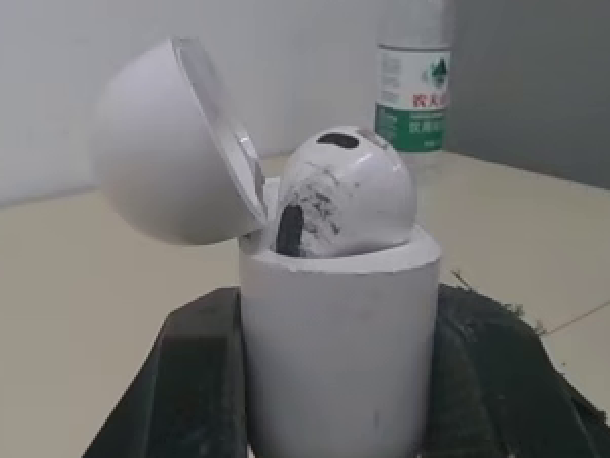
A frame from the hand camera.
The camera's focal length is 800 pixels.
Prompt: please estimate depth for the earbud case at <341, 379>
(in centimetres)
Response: 7.8 centimetres

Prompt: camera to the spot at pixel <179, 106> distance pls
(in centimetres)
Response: 7.3 centimetres

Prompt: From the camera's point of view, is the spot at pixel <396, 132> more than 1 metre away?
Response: no

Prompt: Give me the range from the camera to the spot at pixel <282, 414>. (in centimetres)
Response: 8.0 centimetres

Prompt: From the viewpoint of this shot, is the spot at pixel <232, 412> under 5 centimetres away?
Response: no

